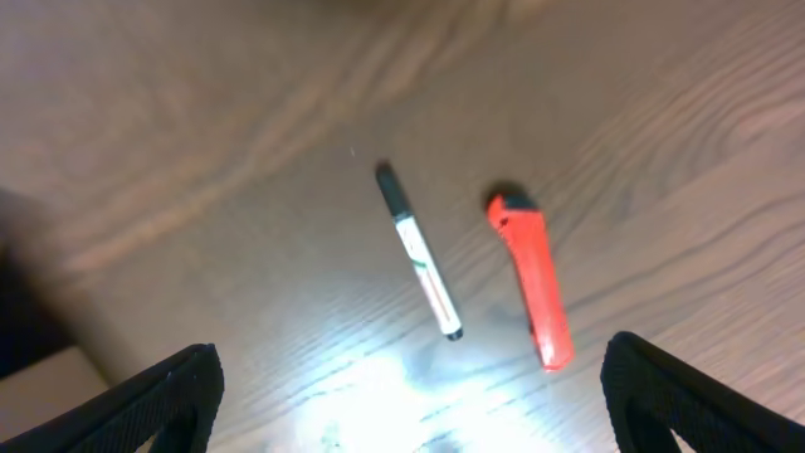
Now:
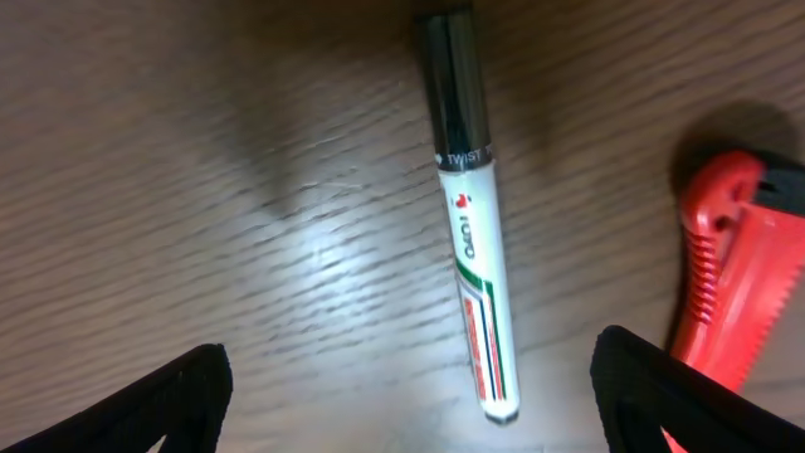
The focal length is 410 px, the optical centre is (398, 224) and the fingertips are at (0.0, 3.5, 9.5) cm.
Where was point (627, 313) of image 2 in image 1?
[498, 273]
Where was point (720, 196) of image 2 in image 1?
[497, 211]
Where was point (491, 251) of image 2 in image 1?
[421, 248]
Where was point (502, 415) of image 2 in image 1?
[452, 332]
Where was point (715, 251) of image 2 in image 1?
[507, 234]
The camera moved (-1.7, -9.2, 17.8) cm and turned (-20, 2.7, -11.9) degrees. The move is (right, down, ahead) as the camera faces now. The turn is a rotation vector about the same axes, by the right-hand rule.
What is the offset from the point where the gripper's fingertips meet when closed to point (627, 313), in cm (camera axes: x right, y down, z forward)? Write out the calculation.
Match in image 1: (498, 273)
Lens distortion: small
With the camera's turn undone = (498, 273) rotated by (20, -2.7, 11.9) degrees = (481, 147)
Shift in y = 147 - 313 = -166 px
Pixels from centre = 147 - 224 = -77 px
Depth = (focal length · move down - pixels from centre · move ahead) / shift = (410 · (-9.2) - (-77) · 17.8) / (-166) = (-3772 - (-1370.6)) / (-166) = -2401.4 / (-166) = 14.5 cm
Right of the camera = (x - centre x) · depth / focal length = (627 - 398) · 14.5 / 410 = 8.1 cm
Down from the camera = (y - centre y) · depth / focal length = (313 - 224) · 14.5 / 410 = 3.1 cm
Offset = (right, down, depth) - fingertips = (8.1, 3.1, 14.5) - (0.0, 3.5, 9.5) = (8.1, -0.4, 5.0) cm
Would the fingertips close on that exact spot? no
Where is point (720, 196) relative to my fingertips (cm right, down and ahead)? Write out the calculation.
Match in image 1: (497, 211)
Lens distortion: small
With the camera's turn undone = (497, 211) rotated by (20, -2.7, 11.9) degrees = (499, 83)
Shift in x = 499 - 720 = -221 px
Pixels from centre = 499 - 398 = 101 px
Depth = (focal length · move right - pixels from centre · move ahead) / shift = (410 · (-1.7) - 101 · 17.8) / (-221) = (-697 - 1797.8) / (-221) = -2494.8 / (-221) = 11.3 cm
Right of the camera = (x - centre x) · depth / focal length = (720 - 398) · 11.3 / 410 = 8.9 cm
Down from the camera = (y - centre y) · depth / focal length = (196 - 224) · 11.3 / 410 = -0.8 cm
Offset = (right, down, depth) - fingertips = (8.9, -0.8, 11.3) - (0.0, 3.5, 9.5) = (8.9, -4.3, 1.8) cm
Would the fingertips close on that exact spot? no
